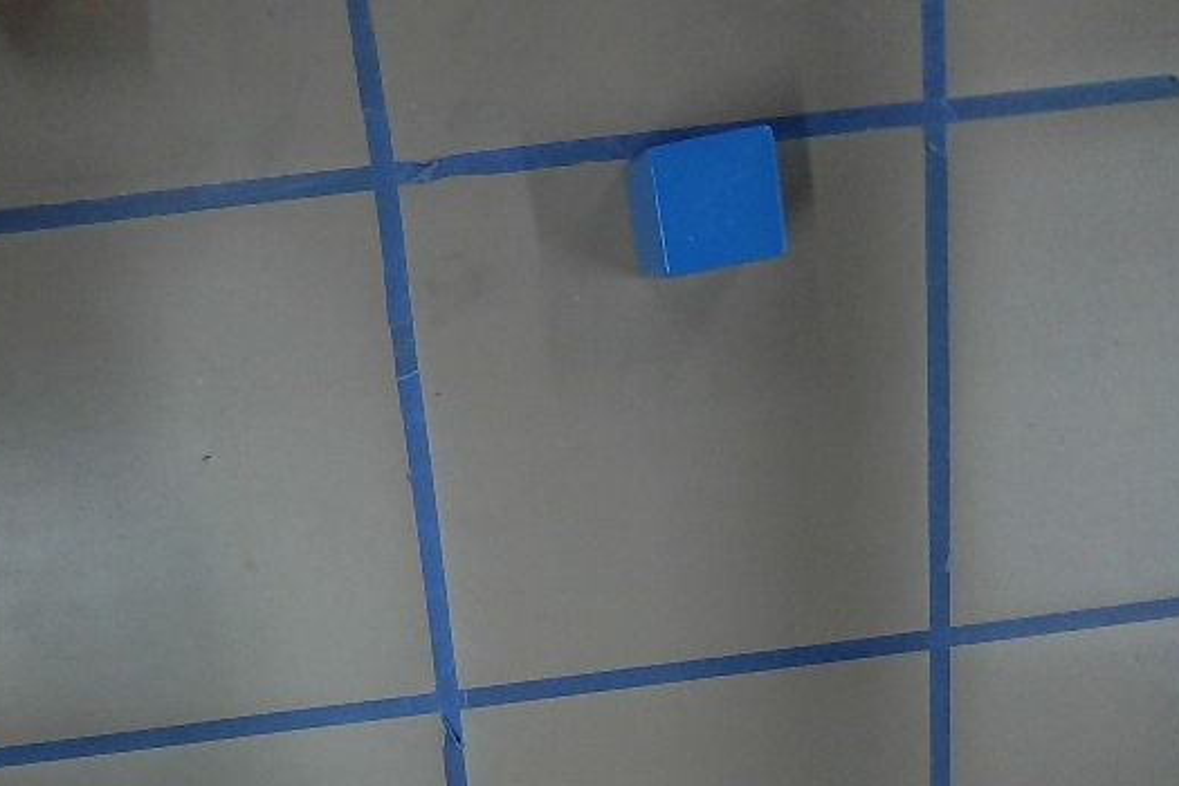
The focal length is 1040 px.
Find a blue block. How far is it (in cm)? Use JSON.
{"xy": [708, 212], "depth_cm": 40.4}
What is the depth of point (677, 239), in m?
0.405
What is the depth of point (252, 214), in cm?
44.3
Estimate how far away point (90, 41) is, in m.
0.425
